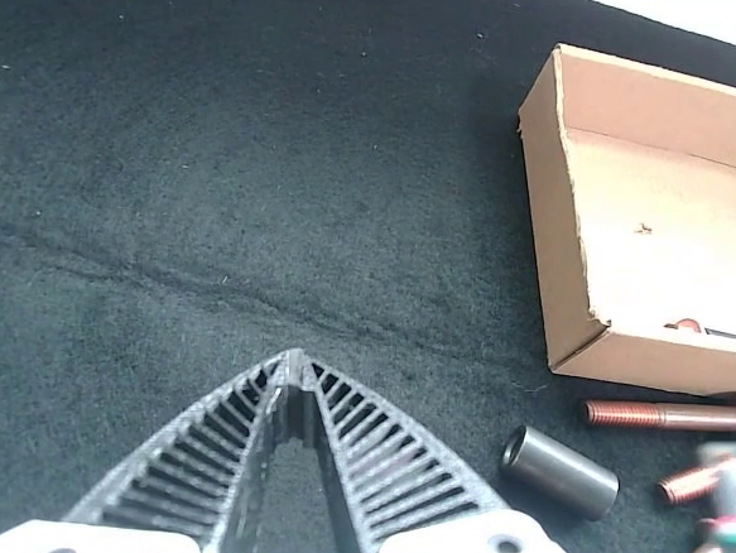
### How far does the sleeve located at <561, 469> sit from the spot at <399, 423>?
3.4 in

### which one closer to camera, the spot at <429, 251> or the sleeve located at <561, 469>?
The sleeve located at <561, 469>

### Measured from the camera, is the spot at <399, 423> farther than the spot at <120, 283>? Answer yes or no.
No

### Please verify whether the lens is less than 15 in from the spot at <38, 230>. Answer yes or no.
Yes

